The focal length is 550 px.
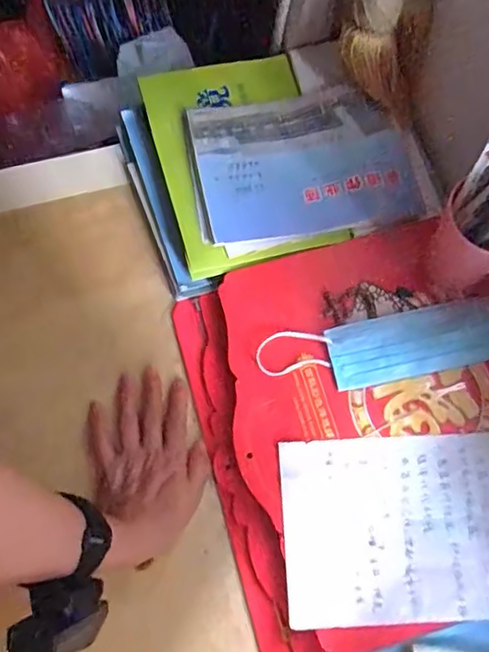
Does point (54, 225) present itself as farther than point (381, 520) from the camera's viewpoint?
Yes

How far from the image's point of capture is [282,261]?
513mm

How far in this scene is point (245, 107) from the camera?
0.544 m

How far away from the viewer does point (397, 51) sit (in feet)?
1.637

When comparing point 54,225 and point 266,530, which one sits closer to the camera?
point 266,530

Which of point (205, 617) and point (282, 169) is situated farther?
point (282, 169)

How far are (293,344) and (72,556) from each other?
241 mm

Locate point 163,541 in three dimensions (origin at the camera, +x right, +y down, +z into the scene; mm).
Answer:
(-66, 177, 461)

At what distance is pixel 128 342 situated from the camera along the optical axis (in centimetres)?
56.2

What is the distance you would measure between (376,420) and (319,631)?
6.67 inches

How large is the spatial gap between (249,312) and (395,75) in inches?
10.48

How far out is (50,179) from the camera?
58.0 cm

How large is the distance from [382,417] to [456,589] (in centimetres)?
14.1

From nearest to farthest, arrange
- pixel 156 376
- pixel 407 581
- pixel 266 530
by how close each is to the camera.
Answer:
pixel 407 581
pixel 266 530
pixel 156 376

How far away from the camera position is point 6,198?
0.579 metres

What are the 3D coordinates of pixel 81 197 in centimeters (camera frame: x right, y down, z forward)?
(-17.2, -13.6, 57.9)

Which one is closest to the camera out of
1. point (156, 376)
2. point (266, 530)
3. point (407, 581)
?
point (407, 581)

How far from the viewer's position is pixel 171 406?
516mm

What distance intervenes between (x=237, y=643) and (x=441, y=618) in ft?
0.545

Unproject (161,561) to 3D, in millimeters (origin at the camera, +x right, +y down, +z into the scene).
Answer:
(-71, 202, 481)

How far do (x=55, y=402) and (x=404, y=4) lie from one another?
1.618ft

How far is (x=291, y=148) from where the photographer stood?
53.7cm

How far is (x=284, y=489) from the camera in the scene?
467mm
